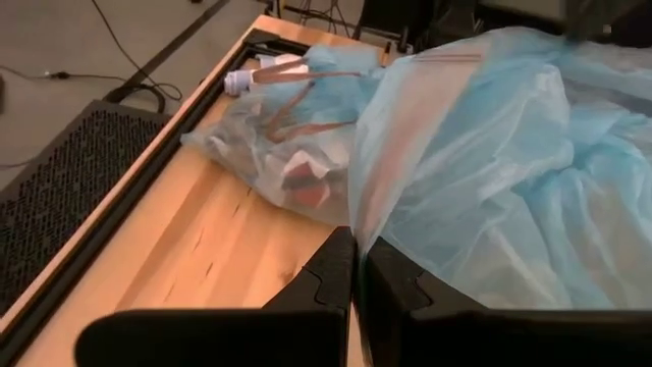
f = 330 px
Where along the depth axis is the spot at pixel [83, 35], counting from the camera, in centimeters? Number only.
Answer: 205.7
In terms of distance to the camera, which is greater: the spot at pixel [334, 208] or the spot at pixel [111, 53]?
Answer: spot at pixel [111, 53]
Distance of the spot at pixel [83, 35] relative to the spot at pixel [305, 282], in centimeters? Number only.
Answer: 269.9
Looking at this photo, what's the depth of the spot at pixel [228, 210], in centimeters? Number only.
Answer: 46.0
